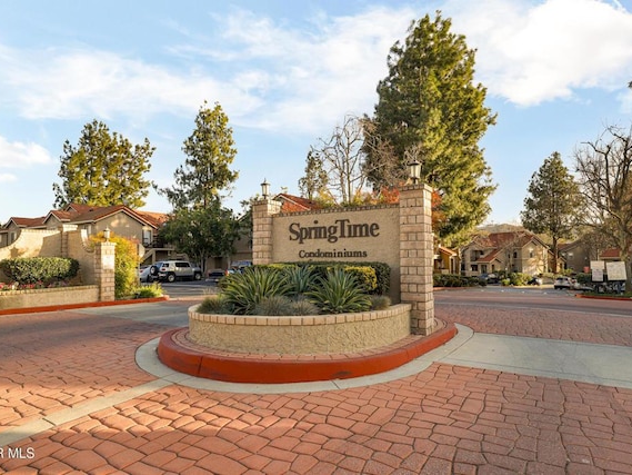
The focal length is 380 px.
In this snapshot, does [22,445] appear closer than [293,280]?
Yes

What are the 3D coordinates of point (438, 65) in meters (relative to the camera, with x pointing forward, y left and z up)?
(26.17, -8.34, 11.77)

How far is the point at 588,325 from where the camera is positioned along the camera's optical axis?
8.69 metres

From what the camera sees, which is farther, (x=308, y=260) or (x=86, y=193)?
(x=86, y=193)

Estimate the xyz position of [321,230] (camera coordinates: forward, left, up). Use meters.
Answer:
(8.74, -0.13, 0.15)

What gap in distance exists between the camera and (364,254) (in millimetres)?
8088

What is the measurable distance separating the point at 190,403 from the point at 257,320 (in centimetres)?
146

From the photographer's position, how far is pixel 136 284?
15.2 metres

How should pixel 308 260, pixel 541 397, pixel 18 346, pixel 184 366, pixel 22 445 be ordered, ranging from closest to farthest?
pixel 22 445 < pixel 541 397 < pixel 184 366 < pixel 18 346 < pixel 308 260

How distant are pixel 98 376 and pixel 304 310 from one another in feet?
9.61

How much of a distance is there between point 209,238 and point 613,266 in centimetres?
2759

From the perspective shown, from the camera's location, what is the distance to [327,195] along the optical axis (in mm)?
22873

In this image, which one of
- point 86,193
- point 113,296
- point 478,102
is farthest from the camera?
point 86,193

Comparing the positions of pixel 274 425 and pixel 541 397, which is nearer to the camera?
pixel 274 425

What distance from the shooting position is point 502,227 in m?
64.9

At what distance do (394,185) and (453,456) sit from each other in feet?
66.5

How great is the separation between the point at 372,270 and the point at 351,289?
90 centimetres

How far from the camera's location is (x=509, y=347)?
21.5 ft

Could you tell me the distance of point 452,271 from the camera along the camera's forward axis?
1797 inches

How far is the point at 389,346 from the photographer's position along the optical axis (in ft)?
19.5

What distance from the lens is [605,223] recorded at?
21943mm

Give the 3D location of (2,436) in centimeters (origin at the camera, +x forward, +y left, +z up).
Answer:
(335, 279, -177)

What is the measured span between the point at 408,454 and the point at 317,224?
20.1 feet
